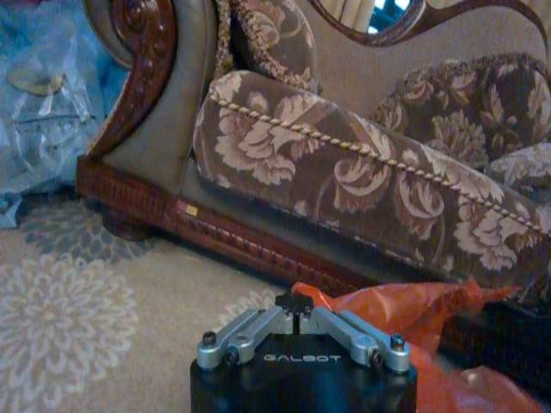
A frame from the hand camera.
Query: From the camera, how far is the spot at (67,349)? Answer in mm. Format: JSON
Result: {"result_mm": 543}
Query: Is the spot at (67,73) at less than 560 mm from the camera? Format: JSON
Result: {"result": false}
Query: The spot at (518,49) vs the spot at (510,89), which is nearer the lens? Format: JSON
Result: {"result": "spot at (510,89)"}
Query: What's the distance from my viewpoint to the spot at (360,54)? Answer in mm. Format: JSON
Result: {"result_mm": 1456}
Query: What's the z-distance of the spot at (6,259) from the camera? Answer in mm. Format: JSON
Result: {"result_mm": 632}
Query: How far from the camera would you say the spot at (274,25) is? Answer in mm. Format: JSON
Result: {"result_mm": 721}
